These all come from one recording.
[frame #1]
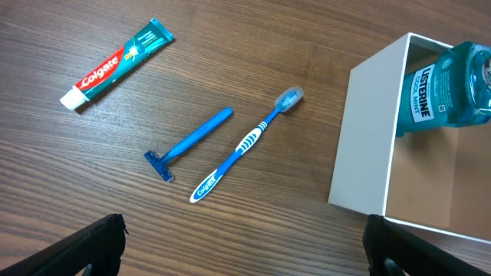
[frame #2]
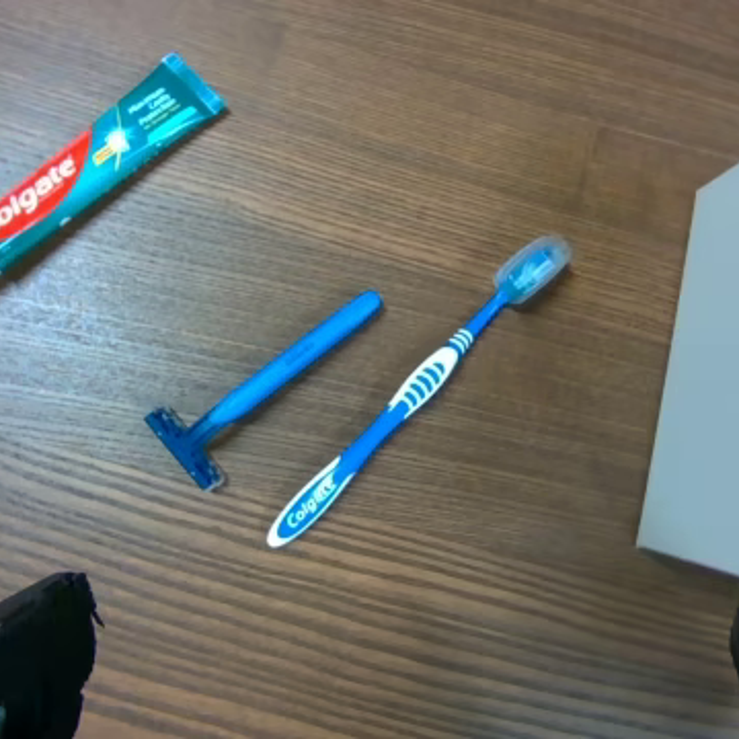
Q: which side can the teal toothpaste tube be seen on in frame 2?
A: left
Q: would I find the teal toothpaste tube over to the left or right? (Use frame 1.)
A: left
